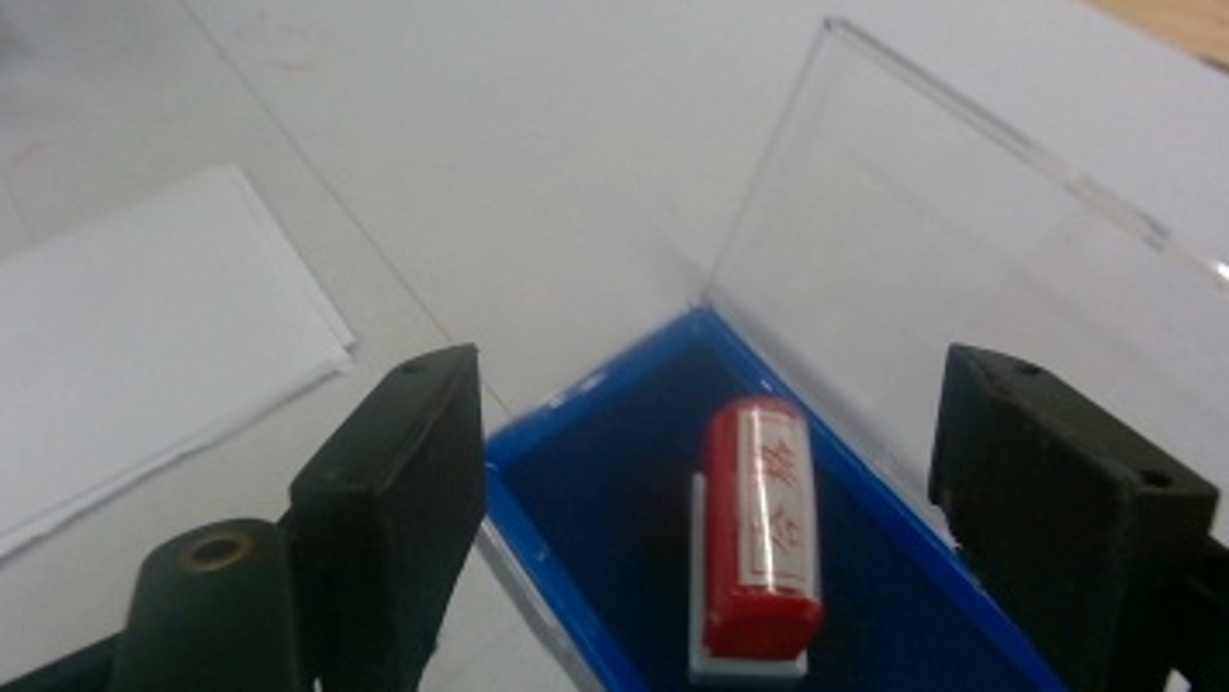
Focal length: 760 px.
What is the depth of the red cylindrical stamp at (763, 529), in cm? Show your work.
Physical span ≈ 1.8 cm
Edge pixels: (707, 529), (815, 529)
Apparent span = 815 - 707 = 108 px
Depth = focal length * physical span / apparent span = 760 * 1.8 / 108 = 12.7 cm
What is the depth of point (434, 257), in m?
0.25
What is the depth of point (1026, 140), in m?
0.27
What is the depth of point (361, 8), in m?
0.33
